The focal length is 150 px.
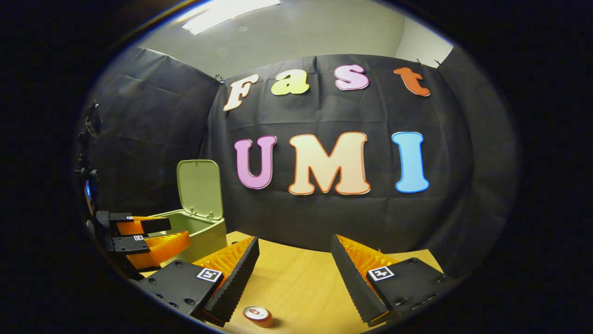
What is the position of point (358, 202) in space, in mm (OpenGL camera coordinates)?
(276, -154, -597)

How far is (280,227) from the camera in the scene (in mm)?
720

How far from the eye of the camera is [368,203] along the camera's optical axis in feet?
1.906

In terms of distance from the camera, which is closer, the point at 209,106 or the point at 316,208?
the point at 316,208

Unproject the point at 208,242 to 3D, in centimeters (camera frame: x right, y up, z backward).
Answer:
(-22.7, -20.7, -28.5)

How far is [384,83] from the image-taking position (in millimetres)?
586

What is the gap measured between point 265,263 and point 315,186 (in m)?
0.469

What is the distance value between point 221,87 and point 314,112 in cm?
100.1

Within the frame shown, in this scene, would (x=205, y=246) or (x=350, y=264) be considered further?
(x=205, y=246)

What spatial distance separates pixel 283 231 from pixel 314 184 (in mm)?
325

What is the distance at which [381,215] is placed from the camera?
553mm

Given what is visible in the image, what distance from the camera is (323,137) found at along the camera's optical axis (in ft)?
2.222

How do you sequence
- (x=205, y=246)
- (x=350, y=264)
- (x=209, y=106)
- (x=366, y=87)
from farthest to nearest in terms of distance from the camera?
1. (x=209, y=106)
2. (x=366, y=87)
3. (x=205, y=246)
4. (x=350, y=264)

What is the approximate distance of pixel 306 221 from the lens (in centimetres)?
67.3

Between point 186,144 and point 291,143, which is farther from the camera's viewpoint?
point 186,144

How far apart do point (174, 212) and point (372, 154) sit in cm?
85.5

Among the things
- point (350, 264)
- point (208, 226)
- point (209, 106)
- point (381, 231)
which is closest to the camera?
point (350, 264)

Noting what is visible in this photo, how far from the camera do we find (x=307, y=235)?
0.667 meters

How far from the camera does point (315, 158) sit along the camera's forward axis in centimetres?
67.8

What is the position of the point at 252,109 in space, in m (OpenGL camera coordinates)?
(-0.287, 0.460, -0.851)

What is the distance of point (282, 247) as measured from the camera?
0.675 m

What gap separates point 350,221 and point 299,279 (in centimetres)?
36.9

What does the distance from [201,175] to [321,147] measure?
521 millimetres
